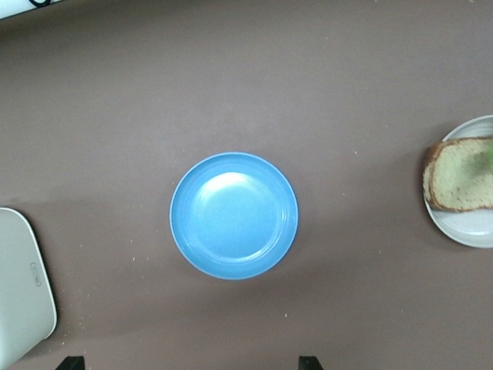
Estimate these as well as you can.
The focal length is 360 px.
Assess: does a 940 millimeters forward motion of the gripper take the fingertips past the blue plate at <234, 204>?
Yes.

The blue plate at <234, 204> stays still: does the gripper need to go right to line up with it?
Yes.

